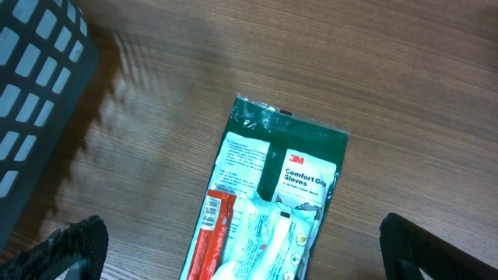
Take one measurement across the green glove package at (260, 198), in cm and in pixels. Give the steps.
Real size ≈ 13.4 cm
Opposite edges: (209, 182), (322, 218)
Size in the image = √((322 − 209)² + (218 − 182)²) = 119 px
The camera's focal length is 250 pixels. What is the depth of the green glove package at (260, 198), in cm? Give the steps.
Depth = focal length × real size ÷ size in the image = 250 × 13.4 ÷ 119 = 28.2 cm
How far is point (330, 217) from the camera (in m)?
0.288
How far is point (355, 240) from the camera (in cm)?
28.4
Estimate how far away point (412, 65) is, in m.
0.325
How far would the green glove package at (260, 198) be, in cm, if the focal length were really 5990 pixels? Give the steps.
Depth = focal length × real size ÷ size in the image = 5990 × 13.4 ÷ 119 = 674.5 cm
